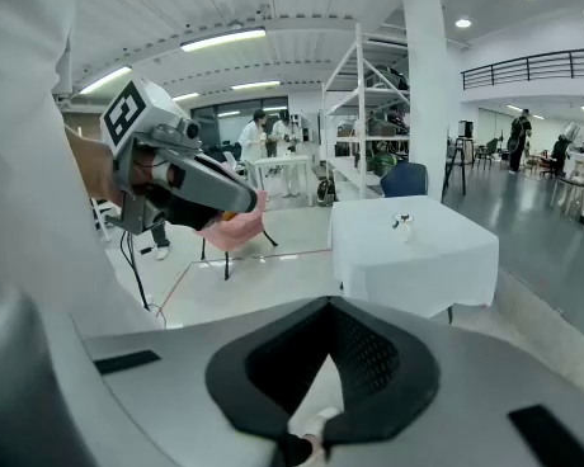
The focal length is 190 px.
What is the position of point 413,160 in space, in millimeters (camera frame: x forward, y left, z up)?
(1732, -1314, 792)

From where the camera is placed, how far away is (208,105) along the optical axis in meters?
6.877

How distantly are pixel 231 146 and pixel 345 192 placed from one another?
5.945 metres

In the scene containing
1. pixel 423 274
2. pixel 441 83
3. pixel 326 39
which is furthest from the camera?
pixel 326 39

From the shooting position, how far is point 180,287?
215.5 cm

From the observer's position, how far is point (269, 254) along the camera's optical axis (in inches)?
101.58

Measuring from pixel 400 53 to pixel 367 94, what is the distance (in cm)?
78.4

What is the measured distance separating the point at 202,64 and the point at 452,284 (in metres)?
6.968

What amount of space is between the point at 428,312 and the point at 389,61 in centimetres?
296.3

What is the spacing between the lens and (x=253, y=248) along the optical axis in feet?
9.098

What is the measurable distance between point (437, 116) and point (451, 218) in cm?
127.2

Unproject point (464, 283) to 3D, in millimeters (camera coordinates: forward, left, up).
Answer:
(710, -824, -281)

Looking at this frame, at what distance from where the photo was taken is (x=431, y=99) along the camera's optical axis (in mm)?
1306

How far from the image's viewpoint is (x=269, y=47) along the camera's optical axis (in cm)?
367.1

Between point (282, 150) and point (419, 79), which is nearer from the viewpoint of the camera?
point (419, 79)

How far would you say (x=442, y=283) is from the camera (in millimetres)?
721

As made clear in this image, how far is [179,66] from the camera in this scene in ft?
13.265

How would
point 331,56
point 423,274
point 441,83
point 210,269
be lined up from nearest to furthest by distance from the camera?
point 423,274
point 441,83
point 210,269
point 331,56

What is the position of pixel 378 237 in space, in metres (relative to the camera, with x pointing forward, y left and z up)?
(0.906, -0.435, -0.030)

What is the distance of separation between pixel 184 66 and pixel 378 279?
686.1cm

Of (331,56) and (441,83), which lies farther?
(331,56)

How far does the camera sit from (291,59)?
14.251 ft

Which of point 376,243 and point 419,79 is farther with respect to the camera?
point 419,79
